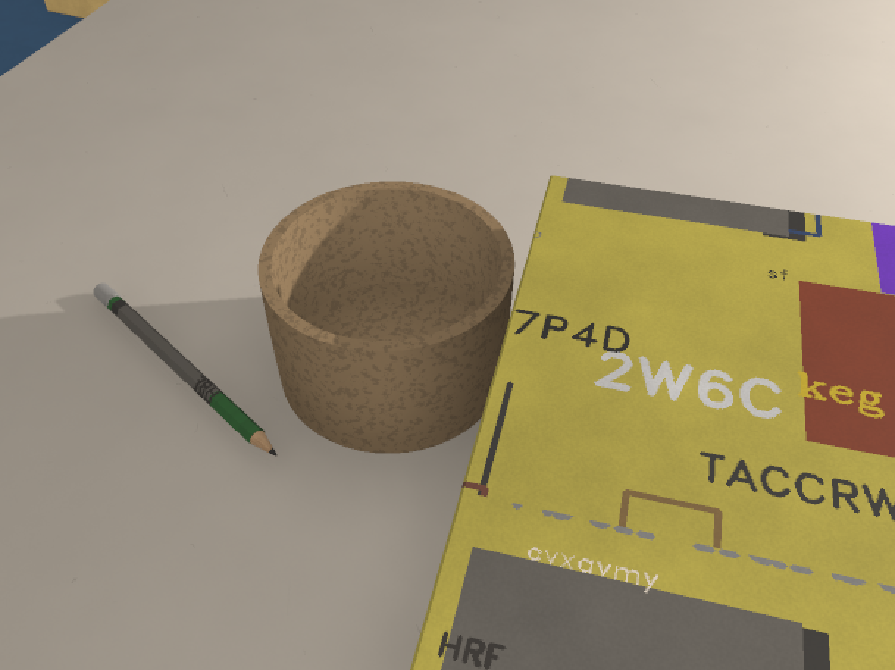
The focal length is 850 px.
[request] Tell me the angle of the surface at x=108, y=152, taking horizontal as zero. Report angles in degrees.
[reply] about 0°
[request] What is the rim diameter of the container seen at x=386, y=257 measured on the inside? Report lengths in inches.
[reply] about 3 inches
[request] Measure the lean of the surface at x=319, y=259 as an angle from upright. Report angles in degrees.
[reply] about 1°
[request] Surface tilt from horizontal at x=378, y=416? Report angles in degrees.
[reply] about 89°
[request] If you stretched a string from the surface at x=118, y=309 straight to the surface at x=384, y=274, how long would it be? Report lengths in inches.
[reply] about 5 inches
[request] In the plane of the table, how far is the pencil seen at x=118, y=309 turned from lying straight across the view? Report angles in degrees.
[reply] about 44°
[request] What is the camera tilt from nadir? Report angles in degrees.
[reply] about 44°
